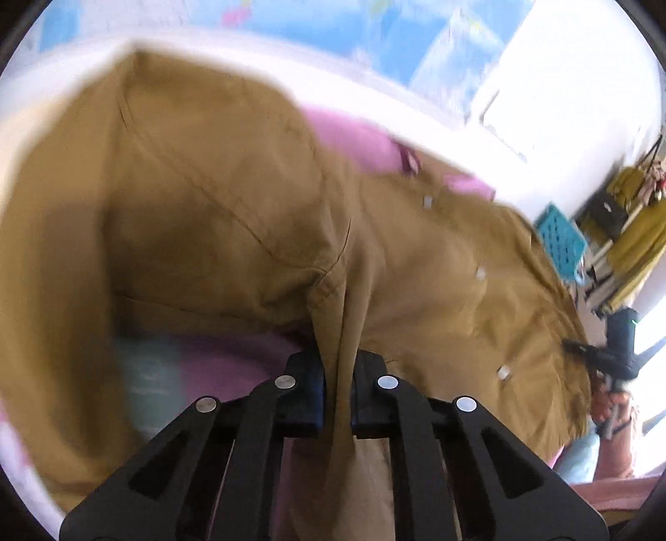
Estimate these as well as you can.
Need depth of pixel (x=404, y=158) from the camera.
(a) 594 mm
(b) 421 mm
(b)
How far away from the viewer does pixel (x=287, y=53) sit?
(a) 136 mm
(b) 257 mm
(b)
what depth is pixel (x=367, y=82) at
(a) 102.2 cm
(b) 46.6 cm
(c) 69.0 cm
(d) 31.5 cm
(d)
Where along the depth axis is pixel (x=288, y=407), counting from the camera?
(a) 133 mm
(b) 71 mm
(b)
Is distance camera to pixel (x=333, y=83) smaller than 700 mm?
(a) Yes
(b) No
(a)
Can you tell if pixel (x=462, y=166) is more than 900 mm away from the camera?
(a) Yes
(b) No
(b)
